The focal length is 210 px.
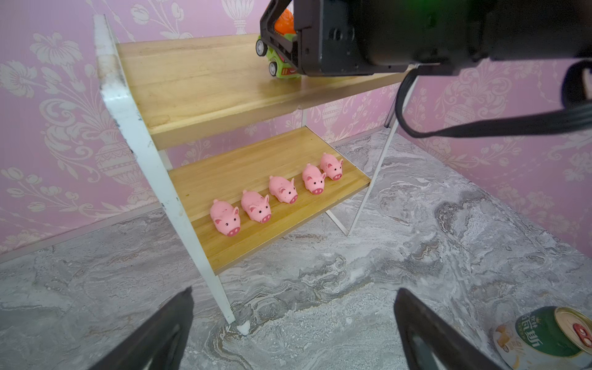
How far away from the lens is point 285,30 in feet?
0.561

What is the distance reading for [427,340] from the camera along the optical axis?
73mm

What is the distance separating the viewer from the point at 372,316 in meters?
0.367

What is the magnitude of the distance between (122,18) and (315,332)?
1.815 ft

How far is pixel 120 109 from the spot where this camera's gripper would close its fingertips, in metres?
0.119

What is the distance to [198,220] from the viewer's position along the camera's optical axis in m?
0.285

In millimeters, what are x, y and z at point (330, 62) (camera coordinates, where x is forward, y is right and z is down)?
(107, 19, -58)

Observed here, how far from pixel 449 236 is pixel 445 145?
373 mm

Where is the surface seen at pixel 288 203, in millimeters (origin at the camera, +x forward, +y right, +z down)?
(310, -8, 30)

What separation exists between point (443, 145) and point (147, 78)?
865 millimetres

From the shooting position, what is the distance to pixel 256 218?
278 mm

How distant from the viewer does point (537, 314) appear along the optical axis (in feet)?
0.967

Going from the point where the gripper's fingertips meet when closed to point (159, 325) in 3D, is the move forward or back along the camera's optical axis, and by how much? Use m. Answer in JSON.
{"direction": "back", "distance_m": 0.023}

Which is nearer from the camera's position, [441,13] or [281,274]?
[441,13]

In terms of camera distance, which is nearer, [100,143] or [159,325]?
[159,325]

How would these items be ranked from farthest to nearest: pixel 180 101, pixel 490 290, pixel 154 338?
pixel 490 290 → pixel 180 101 → pixel 154 338

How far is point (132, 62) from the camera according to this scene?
19.4cm

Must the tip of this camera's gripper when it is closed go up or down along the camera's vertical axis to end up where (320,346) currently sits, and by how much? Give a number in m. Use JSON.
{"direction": "down", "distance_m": 0.196}

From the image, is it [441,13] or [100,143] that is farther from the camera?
[100,143]

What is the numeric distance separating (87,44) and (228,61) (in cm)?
27.4

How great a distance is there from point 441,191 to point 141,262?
758mm

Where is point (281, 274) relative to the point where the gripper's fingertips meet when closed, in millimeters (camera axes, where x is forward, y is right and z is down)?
(311, -25, 119)

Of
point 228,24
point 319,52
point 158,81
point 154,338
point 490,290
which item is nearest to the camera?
point 154,338

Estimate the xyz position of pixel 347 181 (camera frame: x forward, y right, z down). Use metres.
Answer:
(0.359, 0.092, -0.001)

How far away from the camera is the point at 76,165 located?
15.48 inches

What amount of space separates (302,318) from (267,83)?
35.1cm

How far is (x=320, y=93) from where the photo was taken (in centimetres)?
17.9
